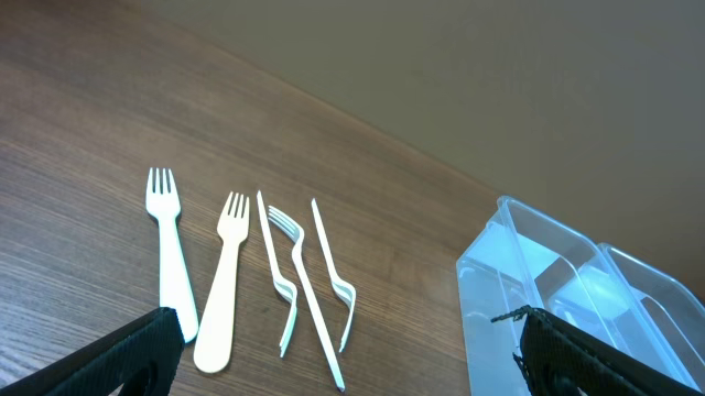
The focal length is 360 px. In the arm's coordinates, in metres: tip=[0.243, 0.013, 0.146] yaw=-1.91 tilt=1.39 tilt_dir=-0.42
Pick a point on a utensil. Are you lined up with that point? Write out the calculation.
Utensil: at (214, 342)
Going straight down, the gripper lands: below the image
Gap right in the image: about -0.025 m
Gap up in the image: about 0.073 m
Image right, in the arm's axes = (cos(yaw), sin(yaw)) = (cos(-1.91), sin(-1.91)) = (-0.333, -0.943)
Image up, in the arm's axes = (-sin(yaw), cos(yaw)) = (0.943, -0.333)
Move = gap right * image right + gap up * image up = -0.025 * (-0.333, -0.943) + 0.073 * (0.943, -0.333) = (0.077, -0.001) m
Goal = tip + move = (0.243, 0.013) + (0.077, -0.001) = (0.320, 0.012) m
Distance to move = sqrt(0.077^2 + (-0.001)^2) = 0.077 m
Lined up (within 0.02 m)? 0.077 >= 0.02, so no
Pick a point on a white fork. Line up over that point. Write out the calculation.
White fork: at (162, 204)
Going straight down, the gripper lands: below the image
Gap right in the image: about -0.100 m
Gap up in the image: about 0.177 m
Image right, in the arm's axes = (cos(yaw), sin(yaw)) = (cos(-1.91), sin(-1.91)) = (-0.333, -0.943)
Image up, in the arm's axes = (-sin(yaw), cos(yaw)) = (0.943, -0.333)
Move = gap right * image right + gap up * image up = -0.100 * (-0.333, -0.943) + 0.177 * (0.943, -0.333) = (0.200, 0.035) m
Goal = tip + move = (0.243, 0.013) + (0.200, 0.035) = (0.443, 0.048) m
Distance to move = sqrt(0.200^2 + 0.035^2) = 0.203 m
Lined up to begin with (within 0.02 m)? 0.203 >= 0.02, so no
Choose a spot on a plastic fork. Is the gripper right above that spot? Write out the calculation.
Plastic fork: at (280, 219)
Going straight down, the gripper lands: below the image
Gap right in the image: about -0.002 m
Gap up in the image: about 0.208 m
Image right, in the arm's axes = (cos(yaw), sin(yaw)) = (cos(-1.91), sin(-1.91)) = (-0.333, -0.943)
Image up, in the arm's axes = (-sin(yaw), cos(yaw)) = (0.943, -0.333)
Move = gap right * image right + gap up * image up = -0.002 * (-0.333, -0.943) + 0.208 * (0.943, -0.333) = (0.197, -0.067) m
Goal = tip + move = (0.243, 0.013) + (0.197, -0.067) = (0.440, -0.054) m
Distance to move = sqrt(0.197^2 + (-0.067)^2) = 0.208 m
Lined up (within 0.02 m)? 0.208 >= 0.02, so no
